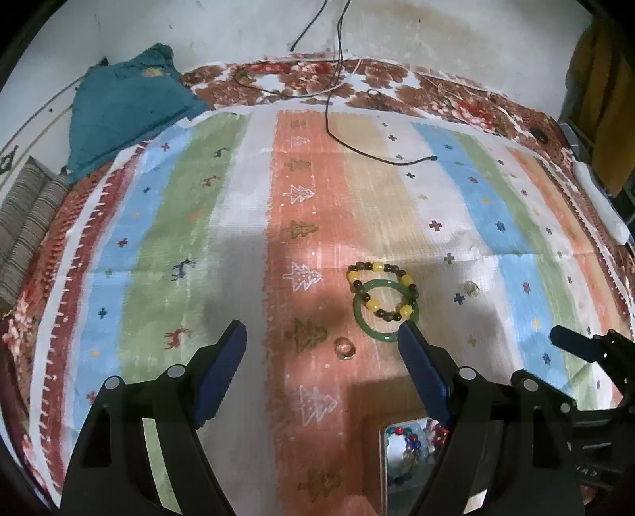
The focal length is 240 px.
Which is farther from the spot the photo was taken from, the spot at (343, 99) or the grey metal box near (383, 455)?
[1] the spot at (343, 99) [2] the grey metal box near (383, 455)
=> [1] the spot at (343, 99)
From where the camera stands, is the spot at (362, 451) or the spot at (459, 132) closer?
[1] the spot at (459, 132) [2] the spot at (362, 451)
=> [2] the spot at (362, 451)
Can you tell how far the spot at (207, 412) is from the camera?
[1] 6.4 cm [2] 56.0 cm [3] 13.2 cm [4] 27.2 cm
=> [1] 6.4 cm
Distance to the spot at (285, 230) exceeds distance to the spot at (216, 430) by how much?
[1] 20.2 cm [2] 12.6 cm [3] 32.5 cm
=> [2] 12.6 cm
